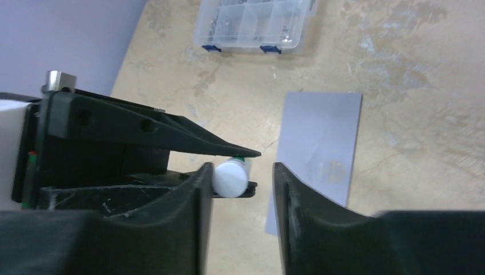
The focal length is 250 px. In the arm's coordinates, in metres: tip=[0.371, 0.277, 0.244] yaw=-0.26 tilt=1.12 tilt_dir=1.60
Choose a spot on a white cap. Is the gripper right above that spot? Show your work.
White cap: pixel (231, 177)
Going straight down, the gripper lands at: (243, 184)
Error right in the picture ≈ -0.002 m
Error up in the picture ≈ 0.003 m
Picture right, in the arm's axes = (cos(yaw), sin(yaw)) = (cos(-0.26), sin(-0.26)) = (0.966, -0.257)
Picture up, in the arm's axes = (-sin(yaw), cos(yaw)) = (0.257, 0.966)
Move = error right × picture right + error up × picture up = -0.002 × (0.966, -0.257) + 0.003 × (0.257, 0.966) = (-0.001, 0.003) m
New position = tip + move = (0.371, 0.277) + (-0.001, 0.003) = (0.370, 0.280) m
Distance to move = √((-0.001)² + 0.003²) = 0.003 m
Lined up (within 0.02 m)? 0.003 < 0.02, so yes
